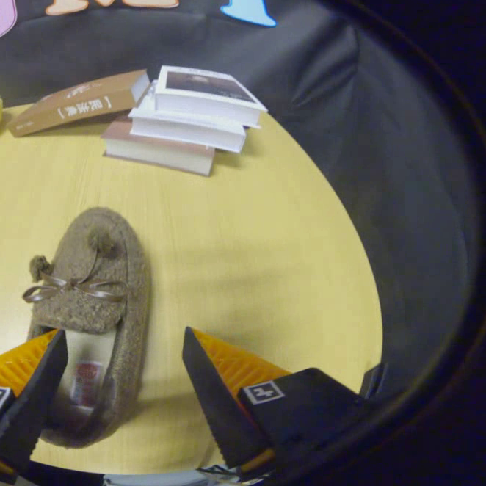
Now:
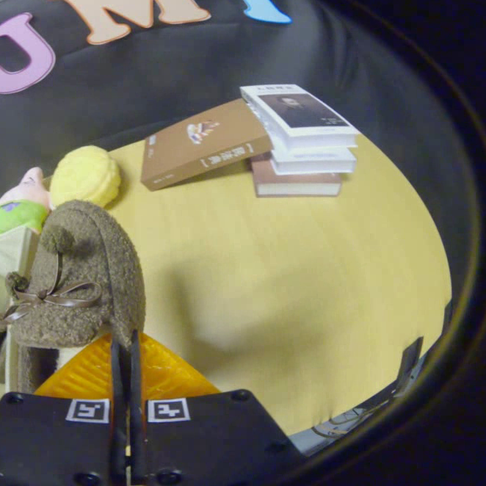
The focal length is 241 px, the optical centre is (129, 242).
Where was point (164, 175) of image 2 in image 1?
[25, 122]
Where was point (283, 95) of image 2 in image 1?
[199, 75]
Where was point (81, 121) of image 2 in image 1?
[12, 78]
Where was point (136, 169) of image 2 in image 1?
[14, 118]
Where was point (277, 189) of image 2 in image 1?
[126, 150]
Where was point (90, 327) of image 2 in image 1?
moved
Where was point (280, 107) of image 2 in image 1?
[181, 78]
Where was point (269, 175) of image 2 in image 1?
[121, 132]
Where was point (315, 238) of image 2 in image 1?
[142, 207]
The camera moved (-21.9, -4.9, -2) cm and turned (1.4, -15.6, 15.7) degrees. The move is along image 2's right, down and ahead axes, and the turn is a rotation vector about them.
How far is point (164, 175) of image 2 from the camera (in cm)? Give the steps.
Match in image 1: (25, 122)
Lens distortion: too large to triangulate
Estimated depth: about 44.5 cm
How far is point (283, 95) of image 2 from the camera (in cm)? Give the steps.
Match in image 1: (199, 75)
Lens distortion: too large to triangulate
Estimated depth: about 35.6 cm
